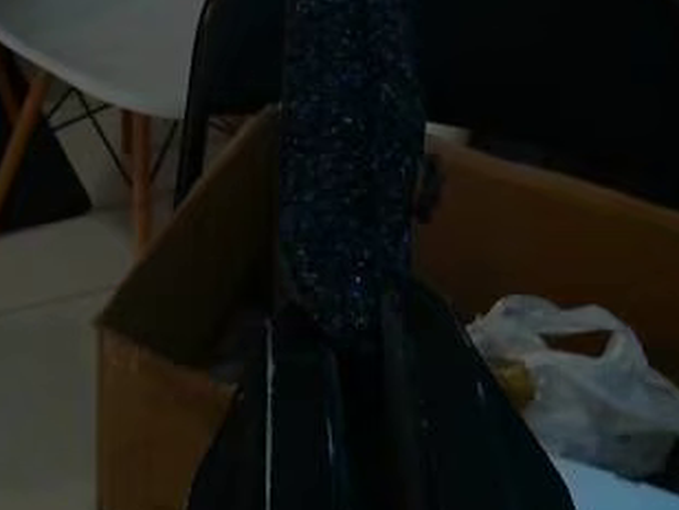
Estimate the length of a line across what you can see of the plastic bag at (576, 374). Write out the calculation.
True span ≈ 15.1 cm
Edges: (514, 297), (656, 471)
Apparent span = √((656 - 514)² + (471 - 297)²) = 225 px
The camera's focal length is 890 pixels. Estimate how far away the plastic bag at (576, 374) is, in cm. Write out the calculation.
Distance = focal length × true span / apparent span = 890 × 15.1 / 225 = 59.7 cm
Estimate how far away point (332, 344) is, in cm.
9.6
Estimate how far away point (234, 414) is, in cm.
8.7
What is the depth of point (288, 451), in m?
0.08
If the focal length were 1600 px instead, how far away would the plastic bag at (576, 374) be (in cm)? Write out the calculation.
Distance = focal length × true span / apparent span = 1600 × 15.1 / 225 = 107.4 cm
